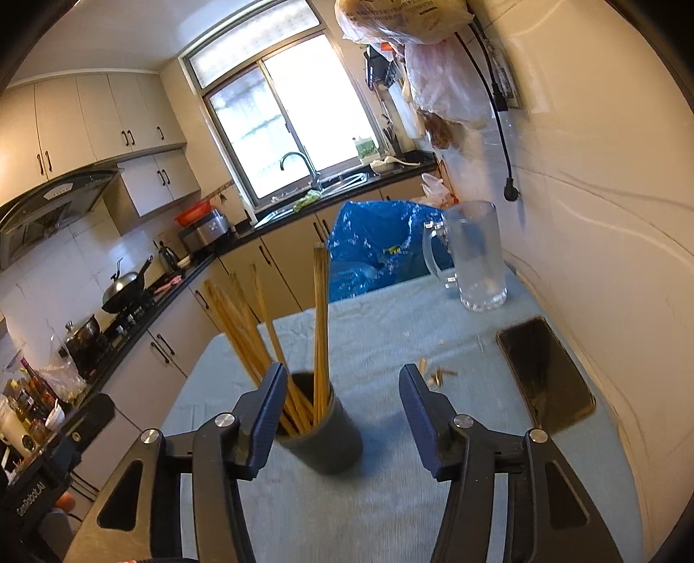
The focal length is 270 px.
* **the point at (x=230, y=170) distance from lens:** 179 centimetres
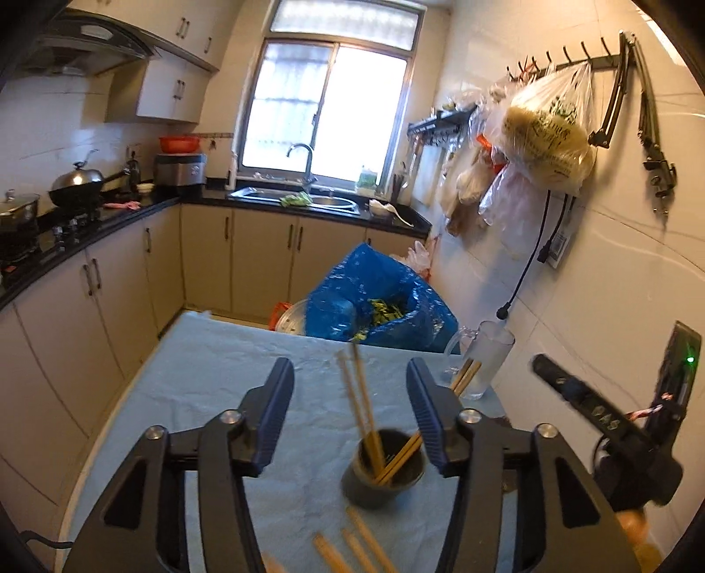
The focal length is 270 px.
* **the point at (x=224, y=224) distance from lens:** 135 centimetres
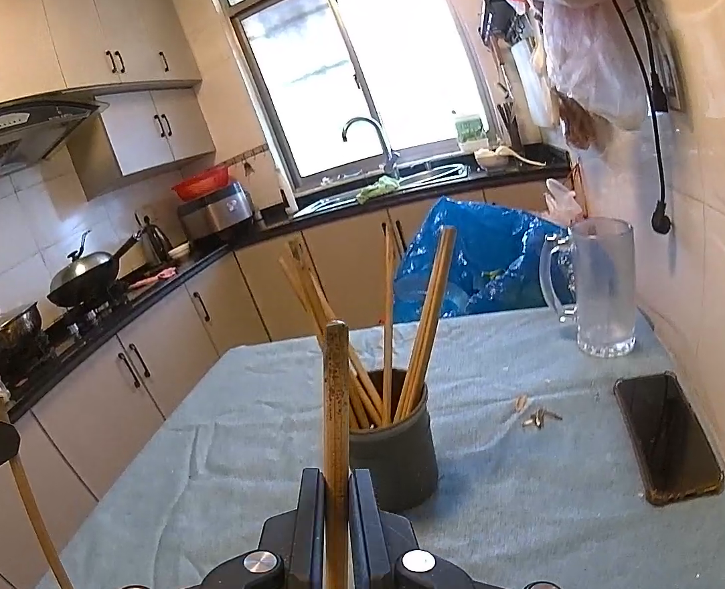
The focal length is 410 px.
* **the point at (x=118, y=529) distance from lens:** 35 centimetres
